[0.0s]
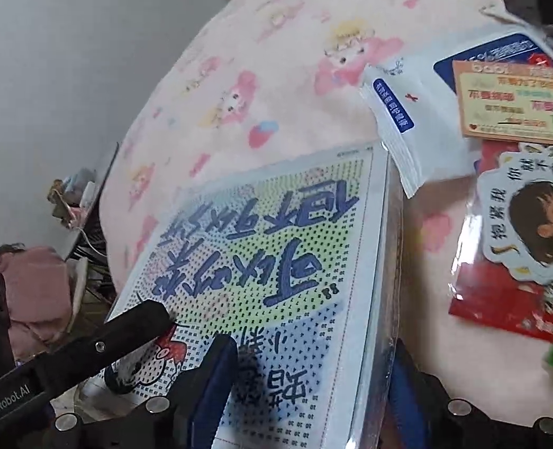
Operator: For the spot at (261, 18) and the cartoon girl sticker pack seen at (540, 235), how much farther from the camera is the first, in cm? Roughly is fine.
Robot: 35
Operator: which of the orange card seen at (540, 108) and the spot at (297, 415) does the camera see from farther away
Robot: orange card seen at (540, 108)
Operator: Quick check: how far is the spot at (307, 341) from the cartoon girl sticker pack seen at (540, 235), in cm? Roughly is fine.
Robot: 10
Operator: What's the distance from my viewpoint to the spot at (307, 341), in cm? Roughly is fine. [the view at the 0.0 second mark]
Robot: 11
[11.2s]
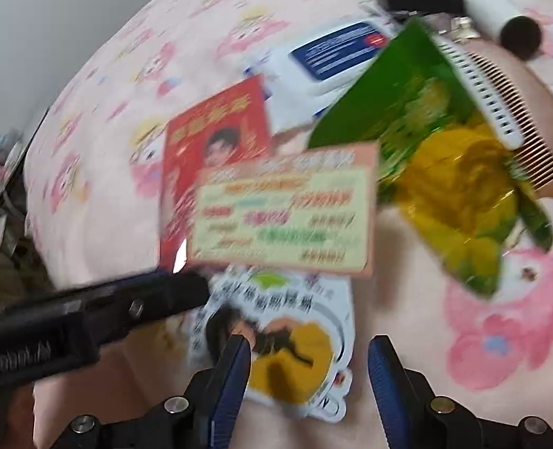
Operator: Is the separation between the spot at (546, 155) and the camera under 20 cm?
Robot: Yep
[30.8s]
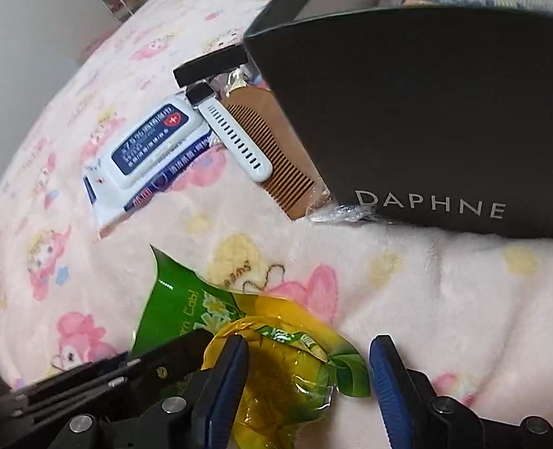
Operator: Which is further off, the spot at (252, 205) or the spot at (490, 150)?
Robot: spot at (252, 205)
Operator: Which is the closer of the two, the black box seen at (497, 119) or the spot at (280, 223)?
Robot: black box seen at (497, 119)
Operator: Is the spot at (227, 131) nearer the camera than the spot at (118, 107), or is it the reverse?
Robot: spot at (227, 131)
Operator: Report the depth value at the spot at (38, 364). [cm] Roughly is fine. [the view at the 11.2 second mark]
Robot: 7
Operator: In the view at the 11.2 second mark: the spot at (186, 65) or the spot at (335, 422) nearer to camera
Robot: spot at (335, 422)
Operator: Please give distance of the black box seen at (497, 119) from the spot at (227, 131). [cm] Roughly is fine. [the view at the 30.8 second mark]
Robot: 16
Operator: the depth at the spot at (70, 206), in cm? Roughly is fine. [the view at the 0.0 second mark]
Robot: 129
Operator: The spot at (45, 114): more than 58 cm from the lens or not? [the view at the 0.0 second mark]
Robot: Yep
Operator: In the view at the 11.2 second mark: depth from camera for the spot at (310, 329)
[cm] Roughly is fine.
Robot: 12
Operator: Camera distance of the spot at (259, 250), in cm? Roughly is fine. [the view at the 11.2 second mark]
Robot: 14
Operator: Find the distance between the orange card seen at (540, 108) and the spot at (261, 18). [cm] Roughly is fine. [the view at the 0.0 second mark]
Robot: 47
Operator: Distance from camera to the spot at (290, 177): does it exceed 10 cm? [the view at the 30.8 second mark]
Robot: Yep
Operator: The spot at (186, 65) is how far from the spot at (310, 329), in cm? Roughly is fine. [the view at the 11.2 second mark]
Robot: 33
